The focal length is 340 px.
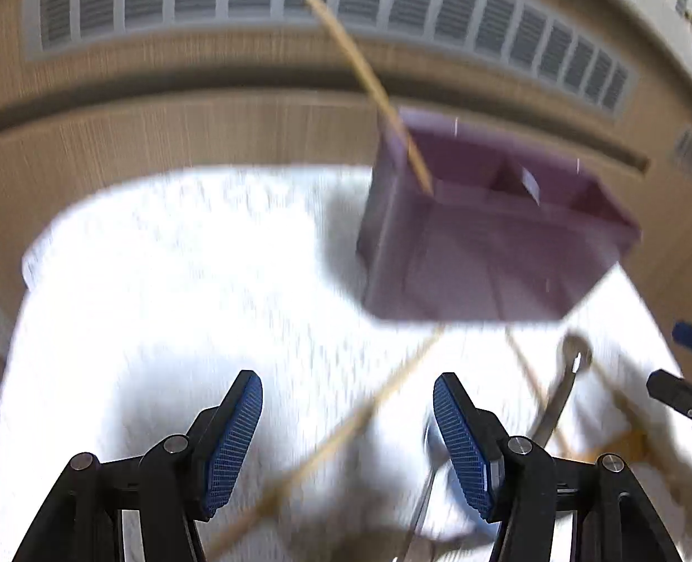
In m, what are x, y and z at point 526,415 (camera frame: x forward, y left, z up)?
(0.186, -0.116, -0.086)

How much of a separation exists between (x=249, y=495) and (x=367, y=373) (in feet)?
0.309

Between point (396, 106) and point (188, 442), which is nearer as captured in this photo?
point (188, 442)

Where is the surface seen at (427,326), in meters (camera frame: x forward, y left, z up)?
(0.219, -0.054, -0.030)

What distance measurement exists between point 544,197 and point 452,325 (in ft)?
0.410

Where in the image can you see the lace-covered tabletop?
(178, 271)

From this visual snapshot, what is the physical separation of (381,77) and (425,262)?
0.162 m

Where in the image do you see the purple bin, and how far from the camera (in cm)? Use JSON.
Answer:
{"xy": [484, 266], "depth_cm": 17.6}

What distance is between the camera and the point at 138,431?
141 mm

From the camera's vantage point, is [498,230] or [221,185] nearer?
[498,230]

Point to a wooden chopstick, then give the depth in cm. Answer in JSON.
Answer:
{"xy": [373, 88], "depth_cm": 17.1}

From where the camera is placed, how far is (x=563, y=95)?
0.256m

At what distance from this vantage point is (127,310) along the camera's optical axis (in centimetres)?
18.6

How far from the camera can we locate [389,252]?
0.176m

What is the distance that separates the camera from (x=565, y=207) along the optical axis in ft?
0.766

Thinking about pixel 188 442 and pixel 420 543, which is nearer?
pixel 188 442

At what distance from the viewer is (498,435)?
0.076 m

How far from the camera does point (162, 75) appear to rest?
19.3 cm

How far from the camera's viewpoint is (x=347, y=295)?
224 millimetres

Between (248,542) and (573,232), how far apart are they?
0.229 meters
